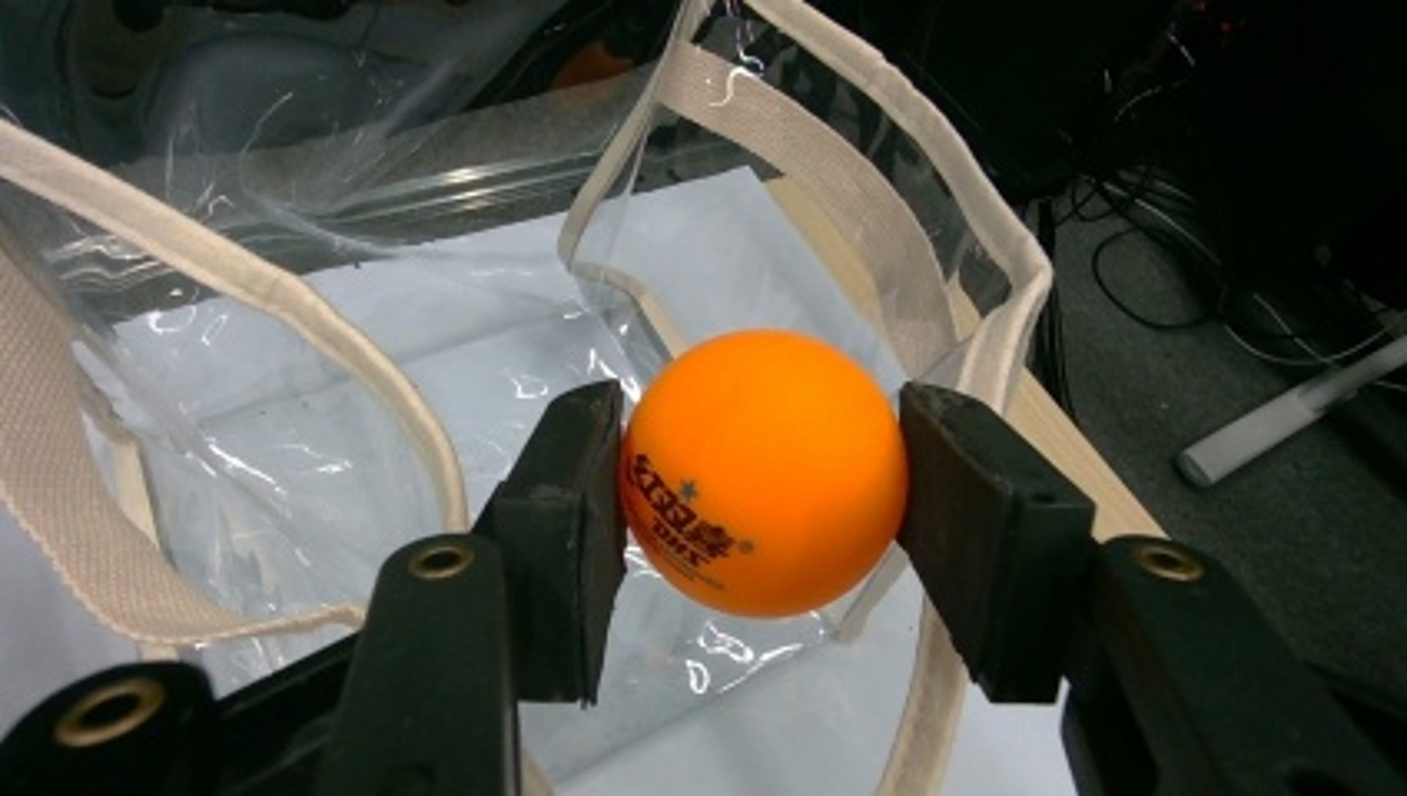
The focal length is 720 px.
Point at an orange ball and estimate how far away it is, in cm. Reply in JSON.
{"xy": [764, 462], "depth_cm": 7.3}
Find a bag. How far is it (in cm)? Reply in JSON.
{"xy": [788, 207], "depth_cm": 46.1}
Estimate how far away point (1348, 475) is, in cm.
130.0
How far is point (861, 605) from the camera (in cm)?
28.9
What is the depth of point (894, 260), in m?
0.24
